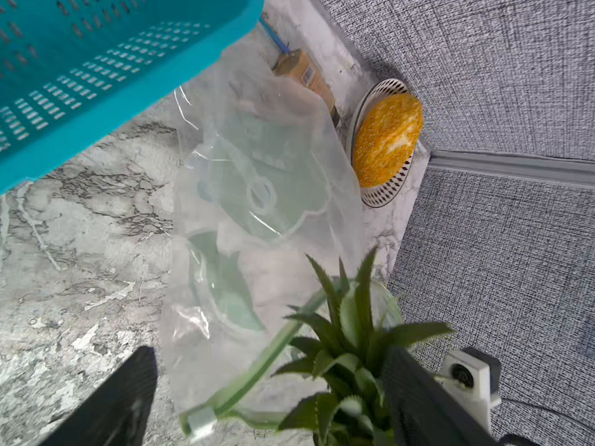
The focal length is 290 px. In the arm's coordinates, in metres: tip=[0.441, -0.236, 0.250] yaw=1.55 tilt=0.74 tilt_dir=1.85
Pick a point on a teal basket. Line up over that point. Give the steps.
Teal basket: at (15, 39)
Going straight down, the gripper lands at: (95, 199)
Gap right in the picture ≈ -0.037 m
Gap up in the picture ≈ 0.121 m
Picture right, in the arm's axes = (cos(yaw), sin(yaw)) = (cos(1.55), sin(1.55)) = (0.021, 1.000)
Picture up, in the arm's axes = (-sin(yaw), cos(yaw)) = (-1.000, 0.021)
Move = gap right · picture right + gap up · picture up = -0.037 · (0.021, 1.000) + 0.121 · (-1.000, 0.021) = (-0.122, -0.034) m
Goal = tip + move = (0.441, -0.236) + (-0.122, -0.034) = (0.319, -0.270) m
Distance to move = √((-0.122)² + (-0.034)²) = 0.127 m
Lined up before the move (within 0.02 m)? 0.127 ≥ 0.02, so no
